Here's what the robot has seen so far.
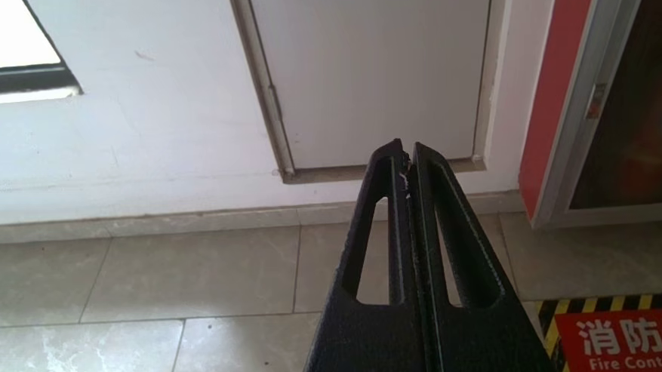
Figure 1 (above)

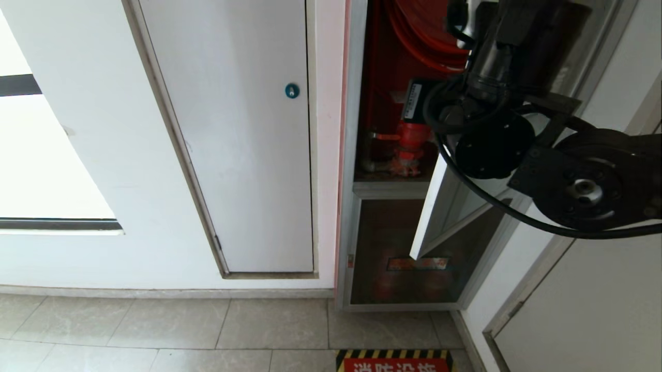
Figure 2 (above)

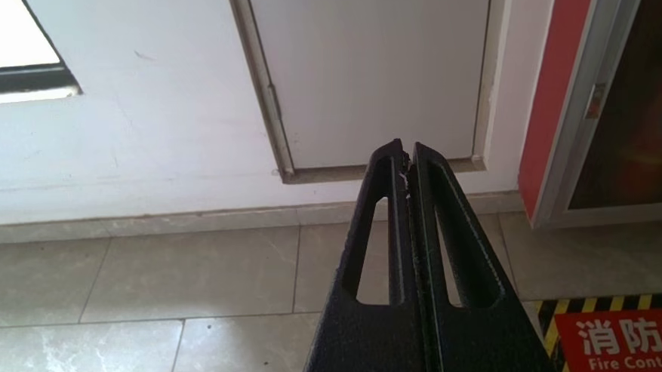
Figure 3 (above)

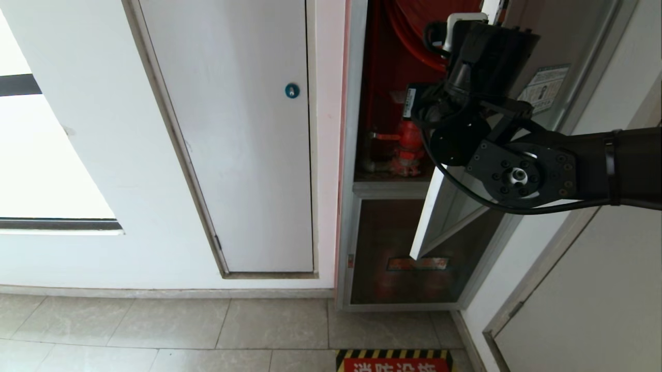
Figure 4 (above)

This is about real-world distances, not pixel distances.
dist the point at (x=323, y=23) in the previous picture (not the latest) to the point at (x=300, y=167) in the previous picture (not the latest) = 46.4 centimeters
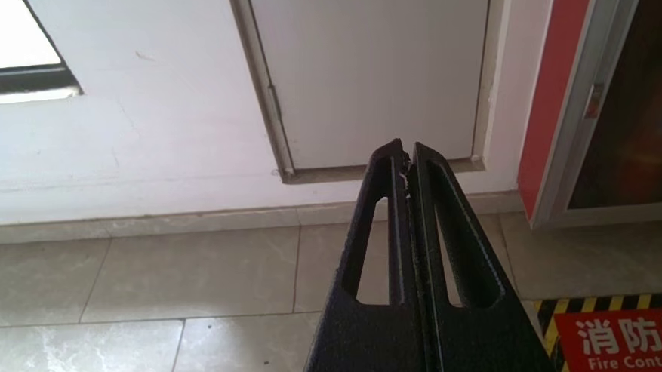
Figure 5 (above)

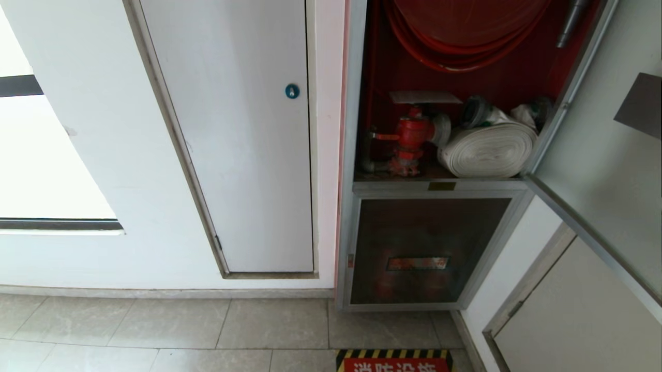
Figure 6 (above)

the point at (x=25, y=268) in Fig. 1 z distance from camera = 158.8 centimeters
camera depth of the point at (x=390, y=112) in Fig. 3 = 125.4 centimeters
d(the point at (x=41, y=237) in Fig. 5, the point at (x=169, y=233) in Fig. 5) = 42.1 centimeters
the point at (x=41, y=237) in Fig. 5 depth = 163.4 centimeters
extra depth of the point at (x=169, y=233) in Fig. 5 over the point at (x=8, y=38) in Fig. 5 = 38.8 centimeters
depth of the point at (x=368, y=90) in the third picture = 120.6 centimeters
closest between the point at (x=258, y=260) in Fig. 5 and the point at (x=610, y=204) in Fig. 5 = the point at (x=610, y=204) in Fig. 5
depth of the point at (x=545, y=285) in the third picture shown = 129.4 centimeters
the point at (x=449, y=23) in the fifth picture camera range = 106.8 centimeters
